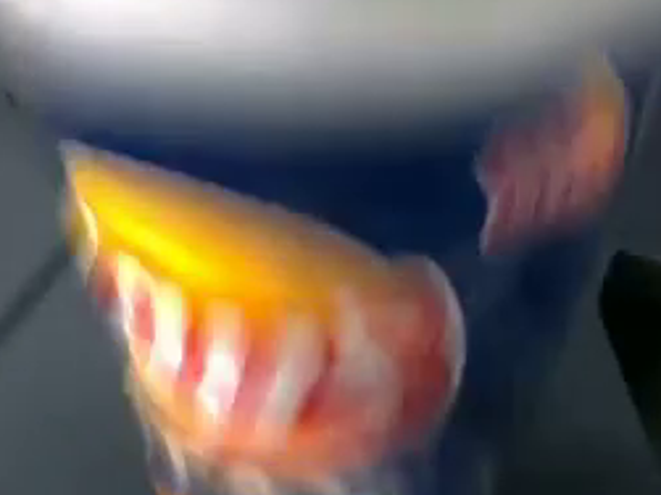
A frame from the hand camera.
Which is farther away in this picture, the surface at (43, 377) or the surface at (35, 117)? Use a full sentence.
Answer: In terms of distance to the camera, between the surface at (43, 377) and the surface at (35, 117) the larger belongs to the surface at (35, 117).
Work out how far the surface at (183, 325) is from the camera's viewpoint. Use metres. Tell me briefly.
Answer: The depth at the surface at (183, 325) is 0.081 meters.
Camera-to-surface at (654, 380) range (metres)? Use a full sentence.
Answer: In this image, the depth of the surface at (654, 380) is roughly 0.115 meters.
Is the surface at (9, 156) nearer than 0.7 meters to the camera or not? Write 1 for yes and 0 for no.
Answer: 1
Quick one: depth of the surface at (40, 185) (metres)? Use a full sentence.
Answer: Seen from the camera, the surface at (40, 185) lies at a depth of 0.329 meters.
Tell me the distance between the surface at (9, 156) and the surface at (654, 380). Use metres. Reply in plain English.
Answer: Straight-line distance, the surface at (9, 156) to the surface at (654, 380): 0.285 meters.
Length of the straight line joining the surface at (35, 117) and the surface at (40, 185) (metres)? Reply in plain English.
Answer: Straight-line distance, the surface at (35, 117) to the surface at (40, 185): 0.027 meters.
